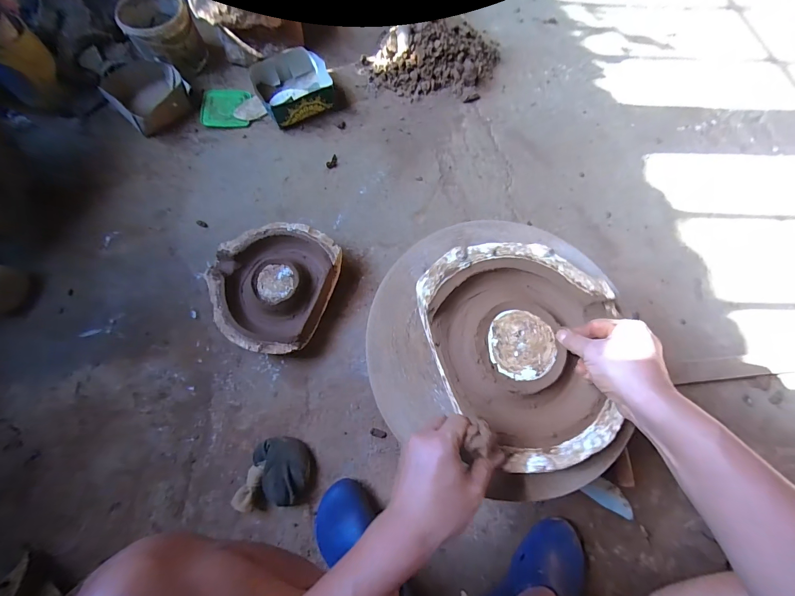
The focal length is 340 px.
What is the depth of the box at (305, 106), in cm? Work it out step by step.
Edge pixels: (255, 95), (325, 64)
Real span ≈ 22.1 cm
Span in the image = √((325 − 255)² + (95 − 64)²) = 77 px
Distance from the camera = focal length × real span ÷ span in the image = 340 × 22.1 ÷ 77 = 97.6 cm
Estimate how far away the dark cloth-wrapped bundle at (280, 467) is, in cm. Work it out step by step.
Edge pixels: (284, 436), (284, 506)
Real span ≈ 14.3 cm
Span in the image = 506 − 436 = 70 px
Distance from the camera = focal length × real span ÷ span in the image = 340 × 14.3 ÷ 70 = 69.5 cm
